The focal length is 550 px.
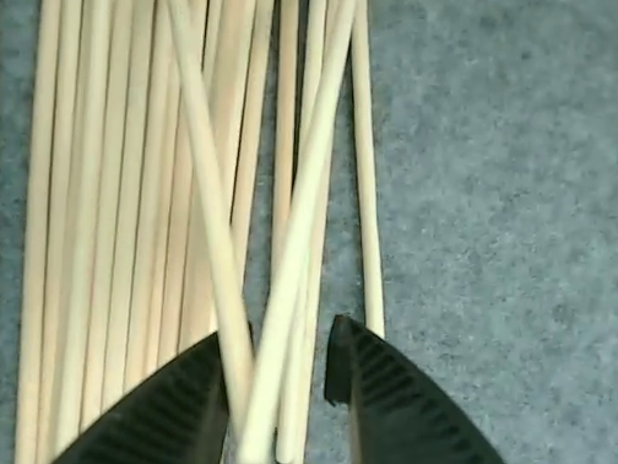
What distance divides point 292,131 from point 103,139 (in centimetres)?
6.1

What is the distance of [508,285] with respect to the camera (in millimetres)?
199

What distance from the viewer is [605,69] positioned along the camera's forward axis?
0.705 feet

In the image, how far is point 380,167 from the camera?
0.195 metres

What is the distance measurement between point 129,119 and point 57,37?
0.118 ft

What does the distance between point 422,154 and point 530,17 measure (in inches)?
2.74

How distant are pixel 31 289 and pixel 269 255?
0.239ft

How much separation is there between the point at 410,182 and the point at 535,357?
7.6 centimetres

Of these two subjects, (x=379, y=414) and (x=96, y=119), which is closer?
(x=379, y=414)

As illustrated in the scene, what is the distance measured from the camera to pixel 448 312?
19.4 cm

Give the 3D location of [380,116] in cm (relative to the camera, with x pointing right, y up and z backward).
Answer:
(2.6, 4.1, -19.7)

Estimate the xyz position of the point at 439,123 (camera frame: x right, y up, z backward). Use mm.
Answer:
(47, 39, -201)

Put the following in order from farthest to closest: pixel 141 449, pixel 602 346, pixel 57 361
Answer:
pixel 602 346 → pixel 57 361 → pixel 141 449

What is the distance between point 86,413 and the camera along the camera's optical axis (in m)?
0.164

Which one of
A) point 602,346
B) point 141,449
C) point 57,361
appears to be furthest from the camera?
point 602,346

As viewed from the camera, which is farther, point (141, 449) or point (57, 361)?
point (57, 361)

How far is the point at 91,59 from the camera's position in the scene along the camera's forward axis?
6.84 inches

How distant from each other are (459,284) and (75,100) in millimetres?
142

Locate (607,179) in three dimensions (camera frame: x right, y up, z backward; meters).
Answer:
(0.112, 0.020, -0.210)

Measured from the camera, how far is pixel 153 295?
174 mm

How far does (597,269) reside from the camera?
207 mm

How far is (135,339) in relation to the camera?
171mm
